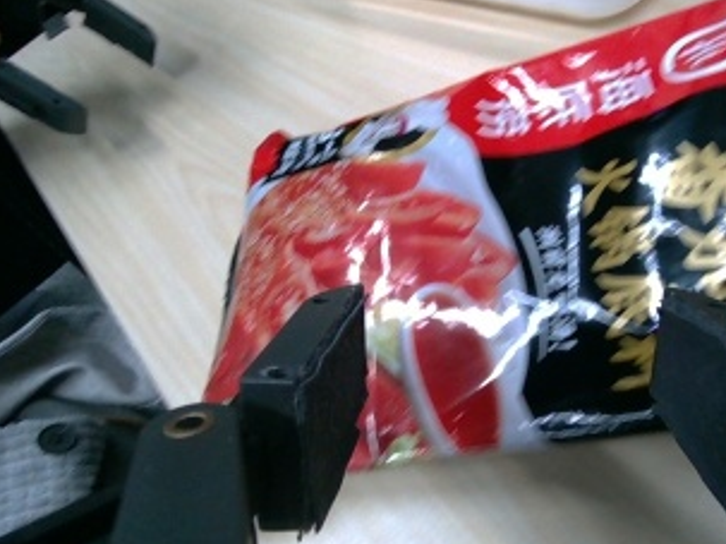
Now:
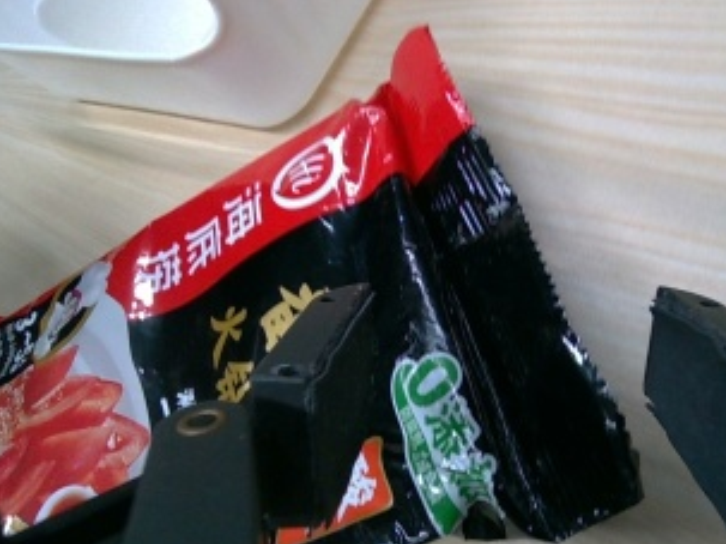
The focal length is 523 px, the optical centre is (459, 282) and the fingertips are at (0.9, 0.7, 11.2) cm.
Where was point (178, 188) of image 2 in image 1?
[471, 65]
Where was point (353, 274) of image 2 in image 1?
out of view
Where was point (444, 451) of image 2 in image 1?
out of view
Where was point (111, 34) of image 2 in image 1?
out of view
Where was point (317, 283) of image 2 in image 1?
out of view
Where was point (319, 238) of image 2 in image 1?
out of view
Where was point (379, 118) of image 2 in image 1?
out of view
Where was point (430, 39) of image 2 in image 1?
out of view
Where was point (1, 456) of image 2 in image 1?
[337, 238]
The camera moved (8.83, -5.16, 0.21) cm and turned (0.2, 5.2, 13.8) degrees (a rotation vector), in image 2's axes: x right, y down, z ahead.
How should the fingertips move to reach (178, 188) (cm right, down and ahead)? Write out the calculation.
Match in image 1: (471, 65)
Lens distortion: small
With the camera's turn undone = (471, 65) rotated by (-0.2, -5.2, -13.8) degrees = (372, 75)
Parallax in x = 372 - 178 = 194 px
Pixels from centre = 372 - 459 = -87 px
Depth = (focal length × move right - pixels from centre × move ahead) / parallax = (523 × 8.83 - (-87) × 0.21) / 194 = (4618.09 - (-18.27)) / 194 = 4636.36 / 194 = 23.9 cm
Right of the camera = (x - centre x) × depth / focal length = (178 - 459) × 23.9 / 523 = -12.8 cm
Down from the camera = (y - centre y) × depth / focal length = (188 - 282) × 23.9 / 523 = -4.3 cm
From the fingertips = (right, down, depth) - fingertips = (-12.8, -4.3, 23.9) - (0.9, 0.7, 11.2) = (-13.7, -5.0, 12.7) cm
Would closing now pinch that exact spot? no
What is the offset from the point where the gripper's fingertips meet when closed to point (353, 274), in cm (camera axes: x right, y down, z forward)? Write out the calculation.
Match in image 1: out of view, so can't triangulate
Depth ≈ 14.2 cm
Right of the camera = (x - centre x) × depth / focal length = (353 - 459) × 14.2 / 523 = -2.9 cm
Down from the camera = (y - centre y) × depth / focal length = (274 - 282) × 14.2 / 523 = -0.2 cm
From the fingertips = (right, down, depth) - fingertips = (-2.9, -0.2, 14.2) - (0.9, 0.7, 11.2) = (-3.8, -0.9, 3.0) cm
Would closing now pinch that exact spot? no
